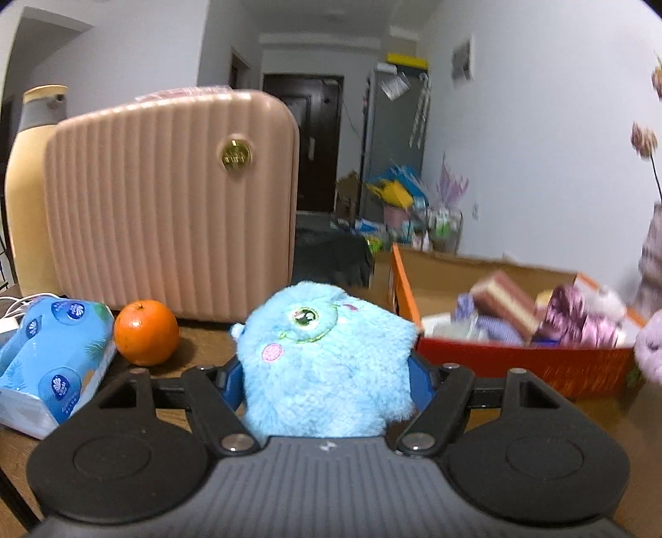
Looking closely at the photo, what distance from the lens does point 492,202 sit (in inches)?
56.63

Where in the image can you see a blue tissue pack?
(49, 352)

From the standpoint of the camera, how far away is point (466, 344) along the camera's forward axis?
198 mm

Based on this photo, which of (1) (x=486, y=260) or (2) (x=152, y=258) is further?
(1) (x=486, y=260)

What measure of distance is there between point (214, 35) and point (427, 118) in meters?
2.11

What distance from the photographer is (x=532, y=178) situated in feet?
3.51

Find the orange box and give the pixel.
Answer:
(516, 364)

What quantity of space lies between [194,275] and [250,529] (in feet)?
0.90

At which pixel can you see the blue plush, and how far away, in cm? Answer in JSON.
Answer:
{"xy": [325, 355], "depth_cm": 11.7}

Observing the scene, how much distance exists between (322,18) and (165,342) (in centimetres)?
411.1

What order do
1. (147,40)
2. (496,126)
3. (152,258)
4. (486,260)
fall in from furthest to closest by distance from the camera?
(147,40)
(496,126)
(486,260)
(152,258)

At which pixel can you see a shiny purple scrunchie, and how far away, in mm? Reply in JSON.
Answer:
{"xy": [579, 318], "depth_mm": 251}

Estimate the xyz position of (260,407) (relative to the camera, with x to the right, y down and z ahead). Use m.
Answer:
(-0.026, 0.049, 0.107)

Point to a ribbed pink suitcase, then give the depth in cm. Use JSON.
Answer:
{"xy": [173, 203], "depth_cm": 25.2}

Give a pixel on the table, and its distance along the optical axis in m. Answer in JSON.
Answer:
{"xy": [198, 343], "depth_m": 0.284}

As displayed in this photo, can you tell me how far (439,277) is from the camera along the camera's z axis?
0.42 metres

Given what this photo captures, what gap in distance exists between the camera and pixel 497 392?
0.09 meters

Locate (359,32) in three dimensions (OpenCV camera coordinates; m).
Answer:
(0.397, -3.249, 3.157)

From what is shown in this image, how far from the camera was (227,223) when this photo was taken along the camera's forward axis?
0.26m

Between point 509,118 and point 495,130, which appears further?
point 495,130

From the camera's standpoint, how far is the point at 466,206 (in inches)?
68.85

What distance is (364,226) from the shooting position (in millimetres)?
2718

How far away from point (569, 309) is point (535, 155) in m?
1.12
